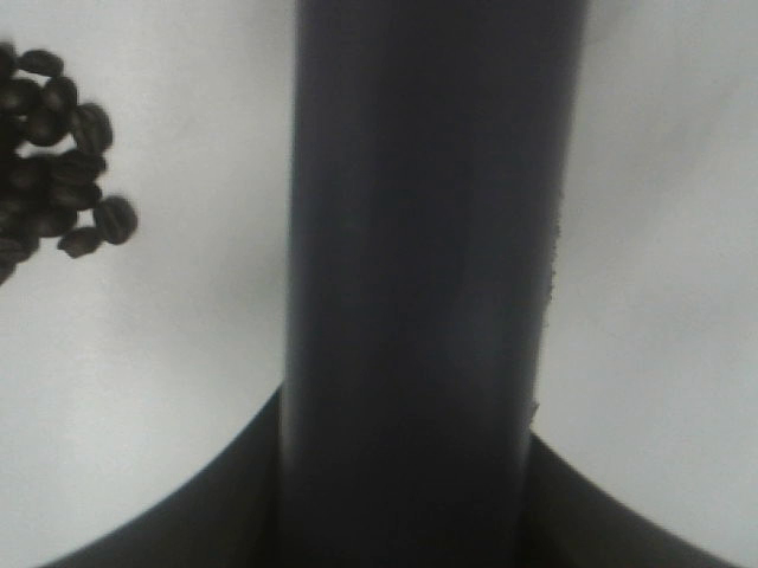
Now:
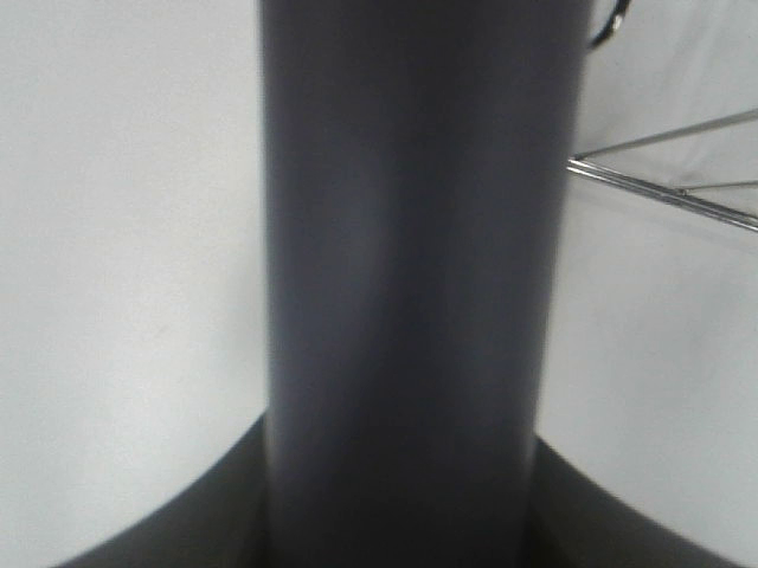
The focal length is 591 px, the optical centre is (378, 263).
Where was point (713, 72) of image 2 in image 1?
out of view
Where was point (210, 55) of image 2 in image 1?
out of view
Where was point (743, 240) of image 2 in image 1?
out of view
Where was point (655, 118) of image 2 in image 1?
out of view
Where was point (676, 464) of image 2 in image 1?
out of view
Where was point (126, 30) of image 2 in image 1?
out of view
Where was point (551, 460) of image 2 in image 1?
on the gripper
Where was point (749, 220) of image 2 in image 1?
out of view
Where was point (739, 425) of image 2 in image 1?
out of view
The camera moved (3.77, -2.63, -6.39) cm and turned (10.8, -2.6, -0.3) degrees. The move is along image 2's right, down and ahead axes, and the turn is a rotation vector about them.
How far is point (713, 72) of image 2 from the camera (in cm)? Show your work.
Same point in image 1: out of view, so can't triangulate
Estimated depth ≈ 20.2 cm
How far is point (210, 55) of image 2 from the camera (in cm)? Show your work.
Same point in image 1: out of view, so can't triangulate
Estimated depth ≈ 18.9 cm
